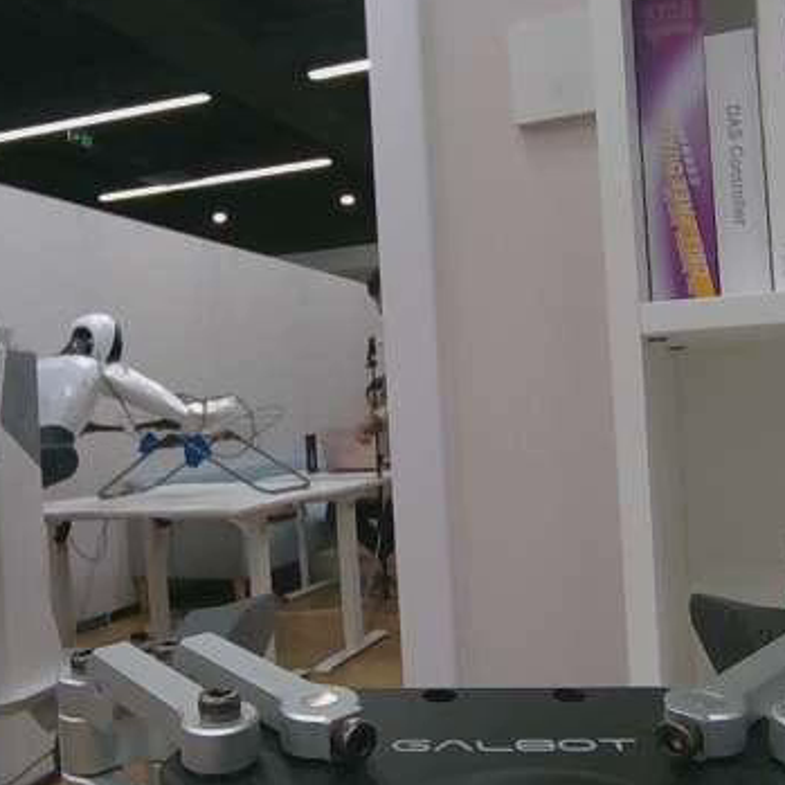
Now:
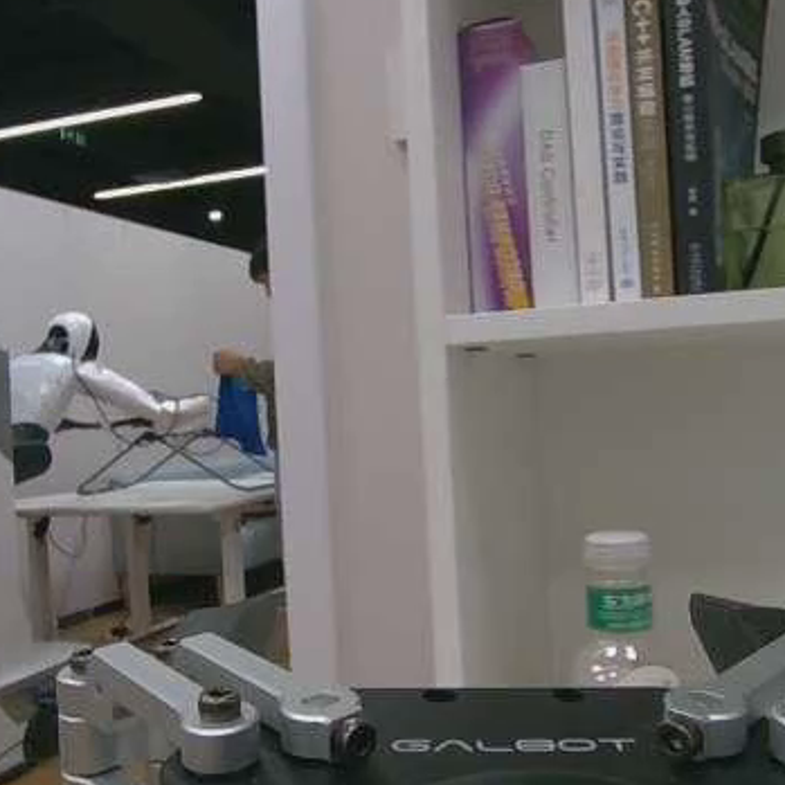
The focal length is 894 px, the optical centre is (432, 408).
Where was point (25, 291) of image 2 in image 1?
[41, 292]
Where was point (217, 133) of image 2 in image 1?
[221, 134]
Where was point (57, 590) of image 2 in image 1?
[77, 595]
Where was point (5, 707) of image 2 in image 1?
[36, 715]
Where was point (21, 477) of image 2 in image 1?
[48, 481]
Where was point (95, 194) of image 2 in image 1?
[100, 196]
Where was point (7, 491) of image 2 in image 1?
[36, 495]
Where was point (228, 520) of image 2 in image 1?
[253, 523]
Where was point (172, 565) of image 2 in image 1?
[191, 569]
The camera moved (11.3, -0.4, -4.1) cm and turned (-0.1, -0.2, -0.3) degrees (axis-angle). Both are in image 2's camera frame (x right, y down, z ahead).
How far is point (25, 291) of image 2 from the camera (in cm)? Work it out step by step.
Same point in image 1: (41, 292)
Lens distortion: small
Without the rotation = (41, 292) rotated by (0.1, 0.2, 0.3) degrees = (45, 289)
Disparity in x = 45 - 25 = 20 px
Pixels from centre = 45 - 432 = -387 px
Depth = (focal length · move right - pixels from centre · move ahead) / disparity = (894 · 11.3 - (-387) · (-4.1)) / 20 = (10102.2 - 1586.7) / 20 = 8515.5 / 20 = 425.8 cm
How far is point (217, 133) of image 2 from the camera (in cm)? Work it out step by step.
Same point in image 1: (221, 134)
Lens distortion: small
Without the rotation = (221, 134) rotated by (0.1, 0.2, 0.3) degrees = (226, 131)
Disparity in x = 226 - 217 = 9 px, too small to triangulate
Depth by eye ≈ 697.1 cm
